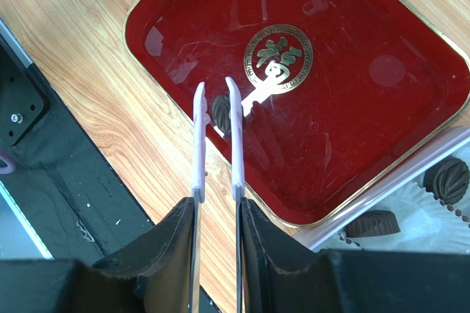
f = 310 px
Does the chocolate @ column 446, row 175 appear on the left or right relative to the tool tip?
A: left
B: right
B: right
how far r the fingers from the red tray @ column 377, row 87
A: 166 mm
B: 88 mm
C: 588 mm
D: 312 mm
A: 166 mm
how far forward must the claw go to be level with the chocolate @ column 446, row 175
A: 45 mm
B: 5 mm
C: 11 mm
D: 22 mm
A: 45 mm
